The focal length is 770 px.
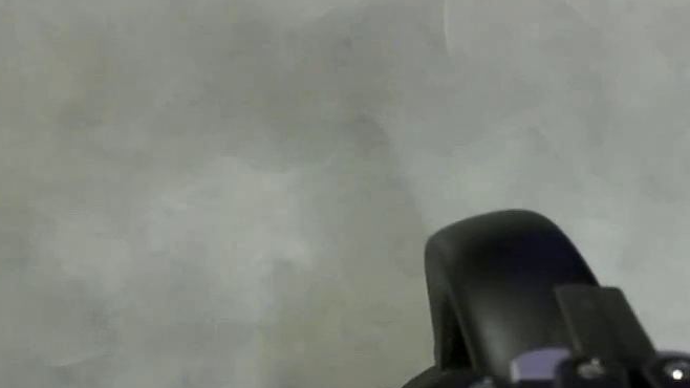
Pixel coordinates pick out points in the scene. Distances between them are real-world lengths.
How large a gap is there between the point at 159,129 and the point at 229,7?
2.73 inches

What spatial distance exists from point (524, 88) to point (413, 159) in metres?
0.069

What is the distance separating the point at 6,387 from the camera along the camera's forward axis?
1.276 feet

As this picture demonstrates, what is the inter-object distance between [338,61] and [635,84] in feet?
0.510

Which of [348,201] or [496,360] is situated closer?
[496,360]

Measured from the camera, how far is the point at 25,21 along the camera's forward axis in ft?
1.325

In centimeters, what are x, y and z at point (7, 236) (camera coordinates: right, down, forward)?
(-15.9, 2.1, 39.5)

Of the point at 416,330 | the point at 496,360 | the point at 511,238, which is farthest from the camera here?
the point at 416,330

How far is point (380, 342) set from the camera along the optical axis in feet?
1.264

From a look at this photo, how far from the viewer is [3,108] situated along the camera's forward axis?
15.77 inches

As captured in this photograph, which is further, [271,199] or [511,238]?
[271,199]

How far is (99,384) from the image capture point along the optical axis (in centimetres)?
38.8

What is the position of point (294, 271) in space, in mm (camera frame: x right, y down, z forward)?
(-25, 39, 390)

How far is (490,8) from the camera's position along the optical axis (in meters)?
0.399

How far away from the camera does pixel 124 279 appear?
15.42 inches

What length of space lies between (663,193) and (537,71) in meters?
0.092

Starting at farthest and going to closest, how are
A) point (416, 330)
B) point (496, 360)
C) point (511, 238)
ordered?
1. point (416, 330)
2. point (511, 238)
3. point (496, 360)

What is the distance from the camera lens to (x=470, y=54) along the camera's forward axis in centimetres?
39.7

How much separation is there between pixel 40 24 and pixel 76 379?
17.2 centimetres

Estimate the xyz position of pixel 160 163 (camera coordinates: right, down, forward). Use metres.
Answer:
(-0.088, -0.014, 0.396)

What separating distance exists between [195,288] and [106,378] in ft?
0.196

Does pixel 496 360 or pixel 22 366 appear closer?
pixel 496 360

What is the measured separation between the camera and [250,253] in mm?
391
